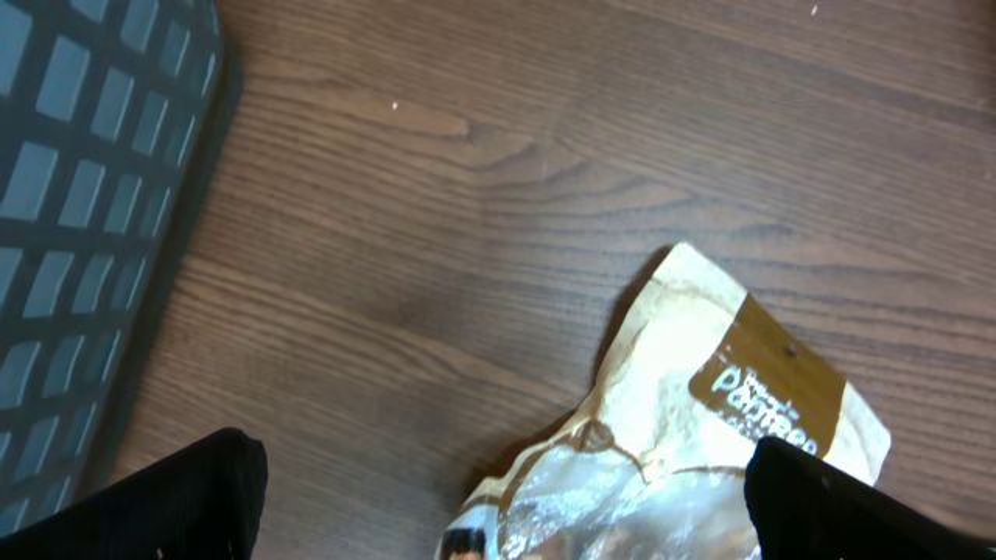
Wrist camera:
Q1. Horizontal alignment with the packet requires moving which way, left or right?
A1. Right

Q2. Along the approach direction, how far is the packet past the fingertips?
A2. 11.0 centimeters

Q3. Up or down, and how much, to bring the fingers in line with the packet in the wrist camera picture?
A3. Down by 13.4 centimeters

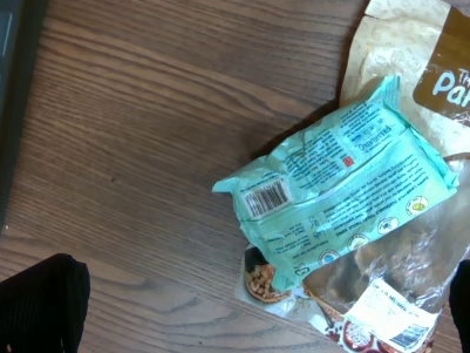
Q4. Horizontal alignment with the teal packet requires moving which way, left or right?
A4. Right

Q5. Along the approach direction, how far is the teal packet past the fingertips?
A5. 11.4 centimeters

